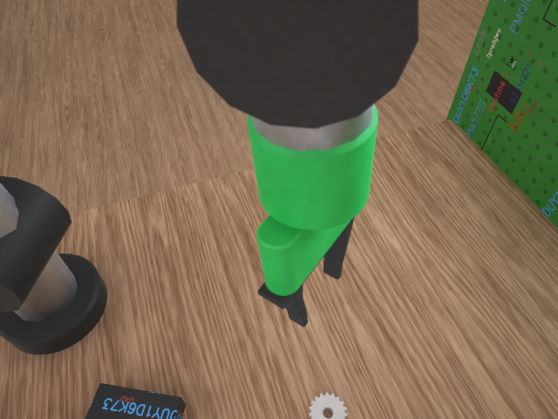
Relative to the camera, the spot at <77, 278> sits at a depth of 49.9cm.
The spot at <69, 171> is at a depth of 170.8cm.
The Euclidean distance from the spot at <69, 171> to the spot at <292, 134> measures 172.7cm.
